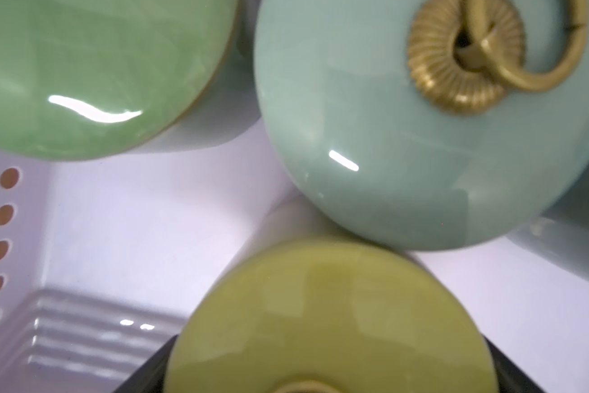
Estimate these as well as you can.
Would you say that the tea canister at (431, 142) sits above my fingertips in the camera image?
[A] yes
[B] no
A
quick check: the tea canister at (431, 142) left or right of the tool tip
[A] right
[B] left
A
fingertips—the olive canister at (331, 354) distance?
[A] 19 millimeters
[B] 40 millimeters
B
